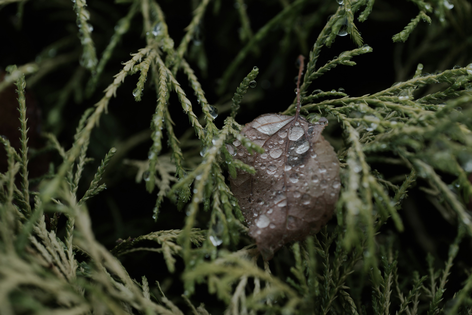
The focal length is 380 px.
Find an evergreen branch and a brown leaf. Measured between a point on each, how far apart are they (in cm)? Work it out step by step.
Evergreen branch: at (92, 123), depth: about 11.9 cm
Brown leaf: at (286, 181), depth: about 13.1 cm
Difference across the image: about 6.6 cm
Depth difference = 13.1 - 11.9 = 1.2 cm
Total distance = sqrt(difference across the image^2 + depth difference^2) = sqrt(6.6^2 + 1.2^2) = 6.7 cm
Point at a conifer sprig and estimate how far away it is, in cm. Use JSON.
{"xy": [23, 142], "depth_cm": 13.5}
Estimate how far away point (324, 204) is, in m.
0.12
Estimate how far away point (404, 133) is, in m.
0.12
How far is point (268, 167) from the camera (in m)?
0.14
